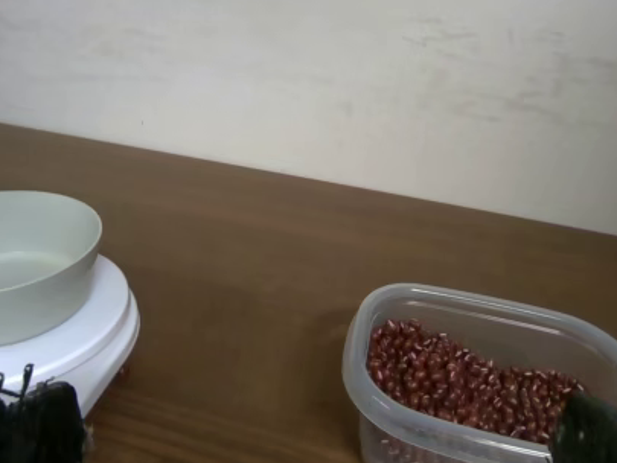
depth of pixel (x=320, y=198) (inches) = 23.2
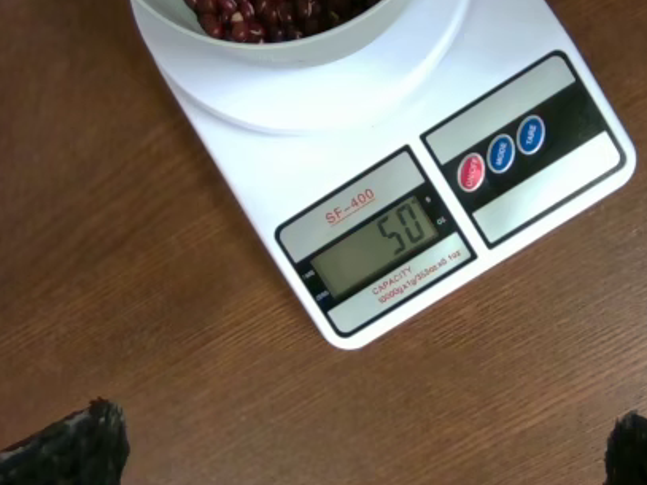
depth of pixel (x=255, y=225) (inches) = 8.8
